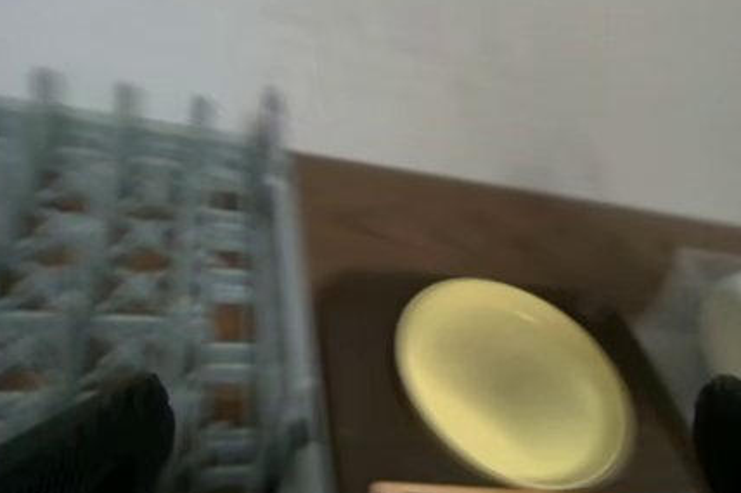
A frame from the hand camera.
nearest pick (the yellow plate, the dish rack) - The dish rack.
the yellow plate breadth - 18.8 cm.
